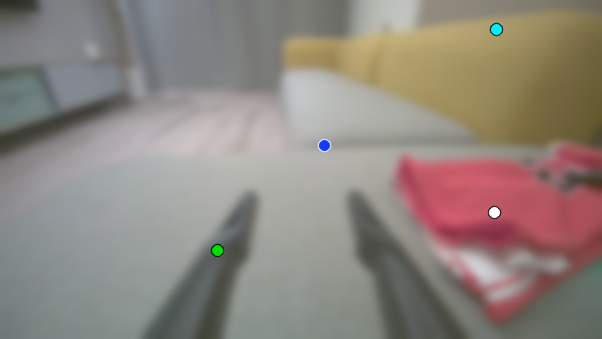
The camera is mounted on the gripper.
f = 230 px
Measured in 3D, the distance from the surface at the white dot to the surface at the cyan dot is 79.9 cm.
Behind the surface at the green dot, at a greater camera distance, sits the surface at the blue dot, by 55.1 cm.
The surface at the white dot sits 20.8 cm from the camera.
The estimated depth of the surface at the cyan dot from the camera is 67.2 cm.
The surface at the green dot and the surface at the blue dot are 57.0 cm apart.
